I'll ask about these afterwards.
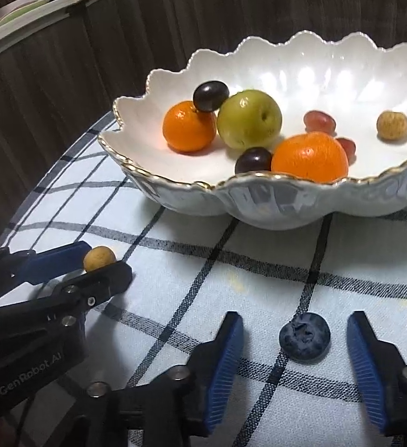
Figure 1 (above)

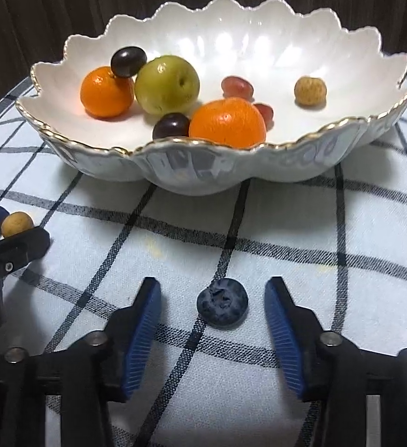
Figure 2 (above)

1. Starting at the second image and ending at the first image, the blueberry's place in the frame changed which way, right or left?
right
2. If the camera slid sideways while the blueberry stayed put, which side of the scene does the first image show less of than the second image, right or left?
right
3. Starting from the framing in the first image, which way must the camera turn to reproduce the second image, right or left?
right
